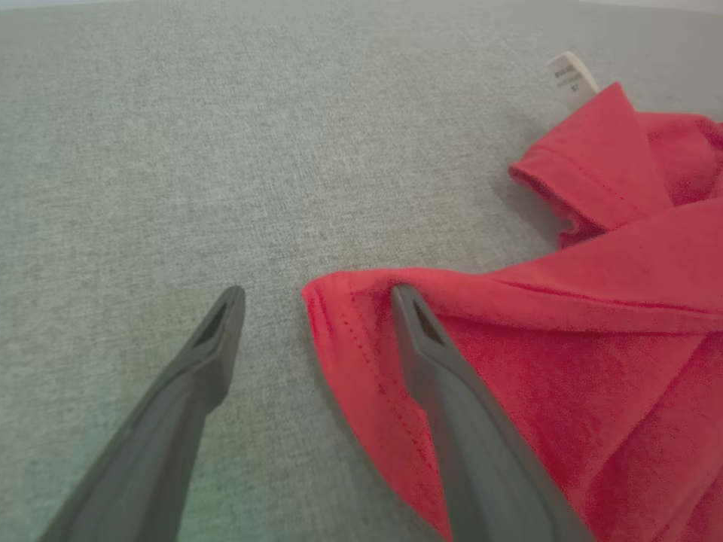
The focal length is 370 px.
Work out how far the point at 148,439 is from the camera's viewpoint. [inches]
2.3 inches
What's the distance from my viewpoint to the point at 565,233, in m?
0.146 meters
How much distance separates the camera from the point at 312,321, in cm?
10.7 centimeters
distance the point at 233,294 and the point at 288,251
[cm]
2.7 centimeters
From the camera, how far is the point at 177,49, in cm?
15.7 centimeters
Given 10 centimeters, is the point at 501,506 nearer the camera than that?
yes
